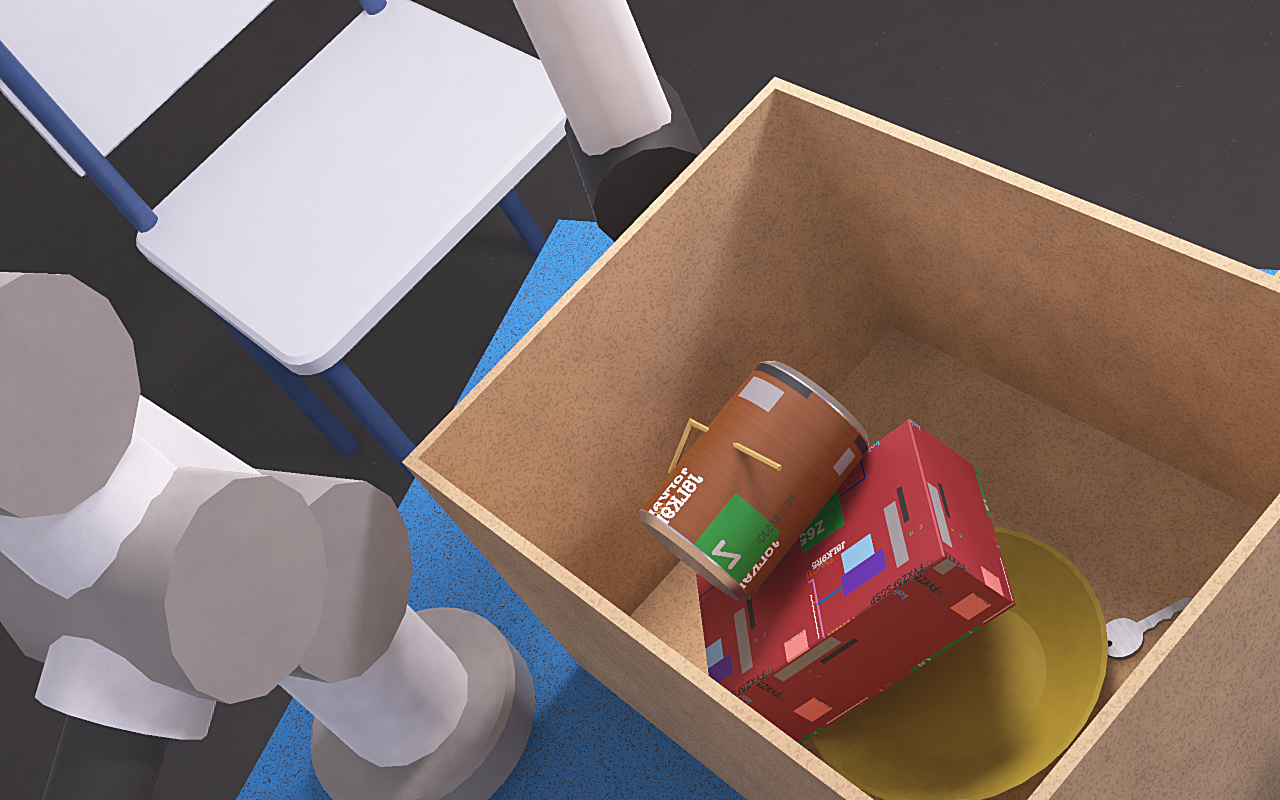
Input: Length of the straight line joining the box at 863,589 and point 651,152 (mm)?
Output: Approximately 294 millimetres.
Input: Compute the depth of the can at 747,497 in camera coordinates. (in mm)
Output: That's 943 millimetres.
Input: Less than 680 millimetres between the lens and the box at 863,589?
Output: no
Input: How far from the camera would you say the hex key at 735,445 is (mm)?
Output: 951 millimetres from the camera.
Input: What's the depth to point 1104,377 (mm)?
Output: Depth: 1012 millimetres.
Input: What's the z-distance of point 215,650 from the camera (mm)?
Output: It's roughly 850 millimetres from the lens.
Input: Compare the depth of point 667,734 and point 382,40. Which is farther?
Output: The more distant is point 382,40.
